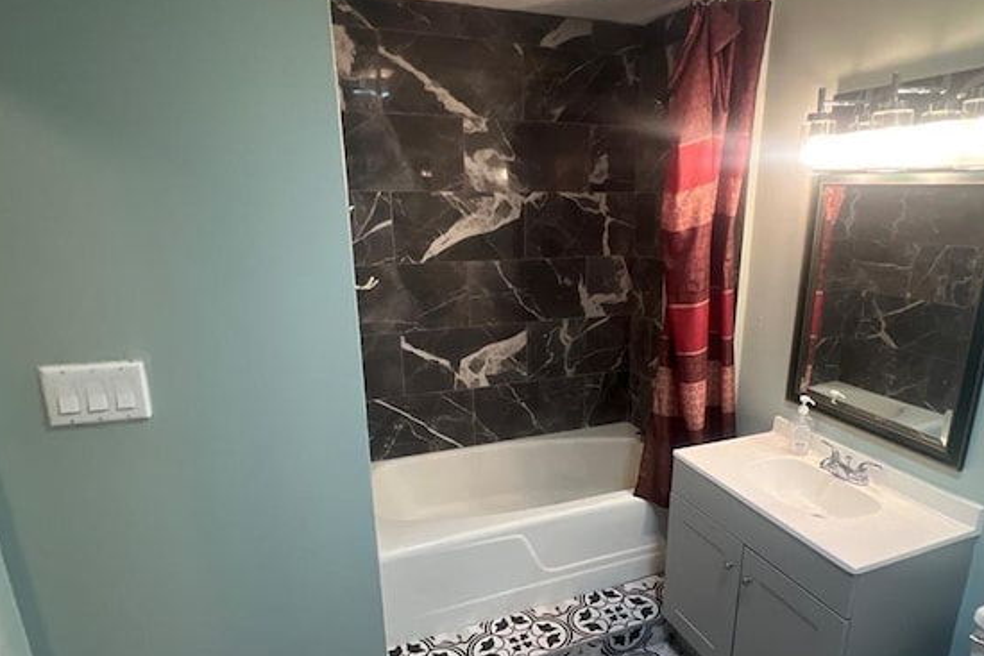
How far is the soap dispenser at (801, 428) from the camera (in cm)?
208.4
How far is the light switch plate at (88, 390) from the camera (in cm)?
113.0
